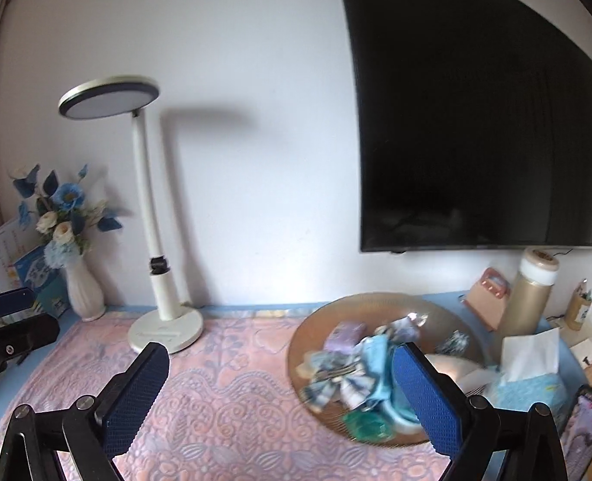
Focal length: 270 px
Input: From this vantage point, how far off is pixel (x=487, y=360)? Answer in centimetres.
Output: I'd say 33.7 cm.
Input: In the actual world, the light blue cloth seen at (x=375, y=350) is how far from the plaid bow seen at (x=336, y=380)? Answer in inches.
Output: Looks like 2.2 in.
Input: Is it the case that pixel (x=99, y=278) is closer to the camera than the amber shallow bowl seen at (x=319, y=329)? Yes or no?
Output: no
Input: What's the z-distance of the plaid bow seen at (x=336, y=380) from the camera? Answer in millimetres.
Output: 270 mm, roughly.
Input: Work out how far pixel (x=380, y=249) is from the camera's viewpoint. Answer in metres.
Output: I'd estimate 0.401 m.
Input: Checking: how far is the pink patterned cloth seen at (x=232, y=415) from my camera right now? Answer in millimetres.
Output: Close to 297 mm.
